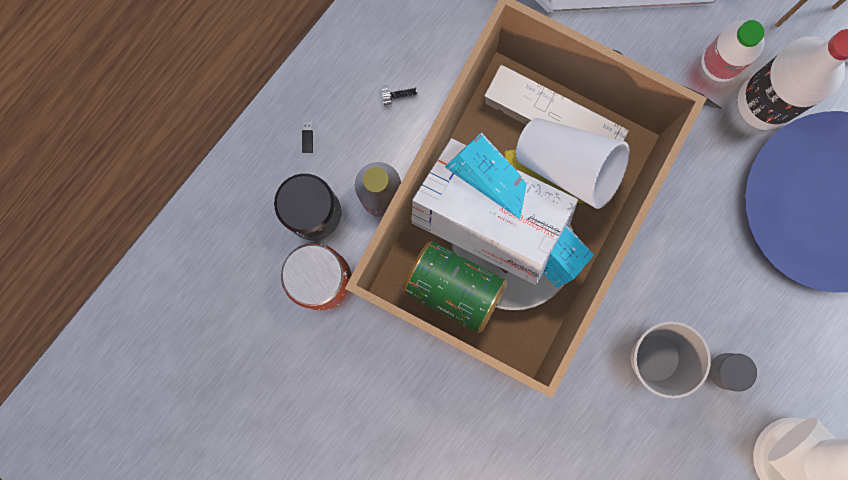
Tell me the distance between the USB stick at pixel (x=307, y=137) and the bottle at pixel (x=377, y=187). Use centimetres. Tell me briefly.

My estimate is 20cm.

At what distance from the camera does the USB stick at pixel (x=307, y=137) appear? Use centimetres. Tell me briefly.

151cm.

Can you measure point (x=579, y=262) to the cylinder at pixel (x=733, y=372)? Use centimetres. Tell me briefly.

The distance is about 26cm.

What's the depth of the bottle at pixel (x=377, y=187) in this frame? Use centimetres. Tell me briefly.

135cm from the camera.

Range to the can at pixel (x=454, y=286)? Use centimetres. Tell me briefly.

The can at pixel (x=454, y=286) sits about 136cm away.

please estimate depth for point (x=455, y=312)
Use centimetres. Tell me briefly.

The depth is 137cm.

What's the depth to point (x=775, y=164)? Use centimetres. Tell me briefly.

It's roughly 149cm from the lens.

